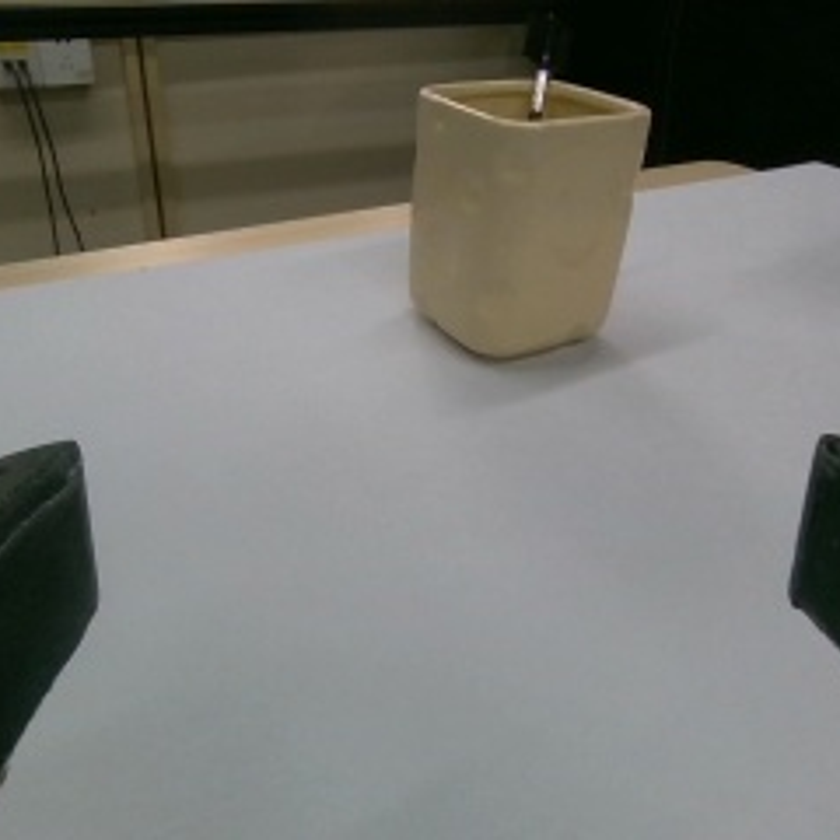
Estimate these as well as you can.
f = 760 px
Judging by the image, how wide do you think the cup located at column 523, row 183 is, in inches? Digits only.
3.8

